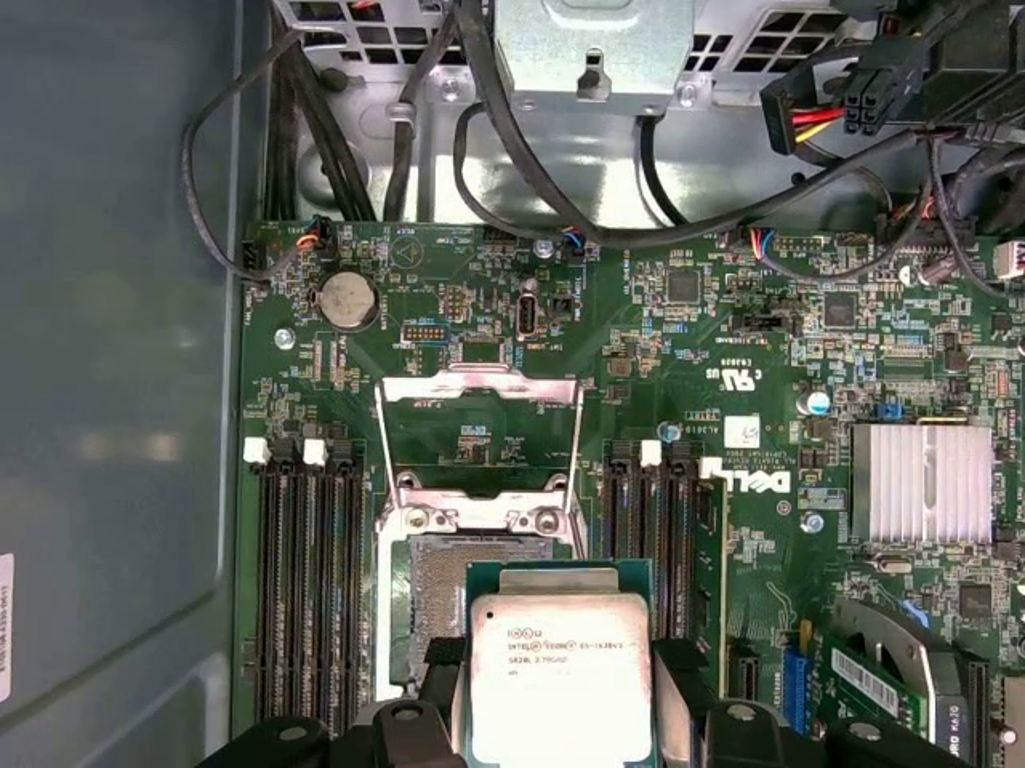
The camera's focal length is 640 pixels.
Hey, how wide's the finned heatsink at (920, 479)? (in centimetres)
Something like 4.6 cm.

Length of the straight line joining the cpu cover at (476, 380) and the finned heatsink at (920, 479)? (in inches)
Roughly 6.3 in in a straight line.

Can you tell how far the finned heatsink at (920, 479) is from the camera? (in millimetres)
220 mm from the camera.

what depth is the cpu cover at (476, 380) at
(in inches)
The camera is 9.0 in from the cpu cover at (476, 380).

